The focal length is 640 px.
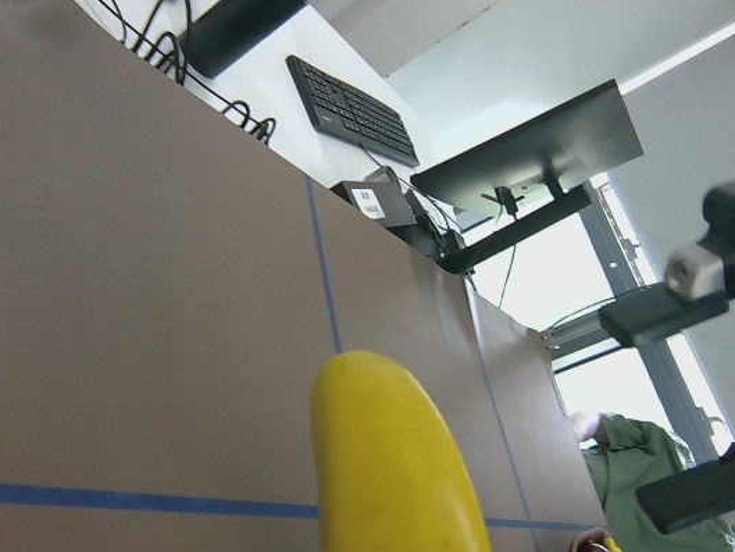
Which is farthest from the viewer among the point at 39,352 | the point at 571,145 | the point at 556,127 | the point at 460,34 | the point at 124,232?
the point at 460,34

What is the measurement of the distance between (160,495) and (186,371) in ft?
0.316

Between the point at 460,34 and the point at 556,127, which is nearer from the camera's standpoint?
the point at 556,127

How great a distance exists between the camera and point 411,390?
7.33 inches

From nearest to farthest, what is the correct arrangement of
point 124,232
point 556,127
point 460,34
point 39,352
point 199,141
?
point 39,352 < point 124,232 < point 199,141 < point 556,127 < point 460,34

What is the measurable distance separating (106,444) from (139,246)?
0.523 feet

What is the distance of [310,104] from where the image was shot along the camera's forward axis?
1126 mm

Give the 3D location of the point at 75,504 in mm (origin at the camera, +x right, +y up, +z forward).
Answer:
(-164, -128, 357)

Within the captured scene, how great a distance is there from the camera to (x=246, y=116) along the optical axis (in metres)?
0.801

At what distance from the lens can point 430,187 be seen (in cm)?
103.6

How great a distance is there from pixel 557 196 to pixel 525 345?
29.8cm

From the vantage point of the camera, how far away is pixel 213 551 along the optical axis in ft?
1.388

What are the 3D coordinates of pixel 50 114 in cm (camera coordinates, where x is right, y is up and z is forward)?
(-23.0, 11.7, 47.0)

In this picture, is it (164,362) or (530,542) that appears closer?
(164,362)

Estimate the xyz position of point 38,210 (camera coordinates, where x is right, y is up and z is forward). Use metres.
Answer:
(-0.216, 0.043, 0.424)

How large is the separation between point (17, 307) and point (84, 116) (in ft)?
0.607

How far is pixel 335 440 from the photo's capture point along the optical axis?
172 millimetres

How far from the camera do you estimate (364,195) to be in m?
1.008

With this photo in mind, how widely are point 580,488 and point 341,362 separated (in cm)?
110.4

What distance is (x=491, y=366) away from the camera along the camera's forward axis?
1041 mm

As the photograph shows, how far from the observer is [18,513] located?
1.080 feet

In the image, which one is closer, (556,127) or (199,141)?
(199,141)

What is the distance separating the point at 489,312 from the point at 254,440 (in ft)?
2.378
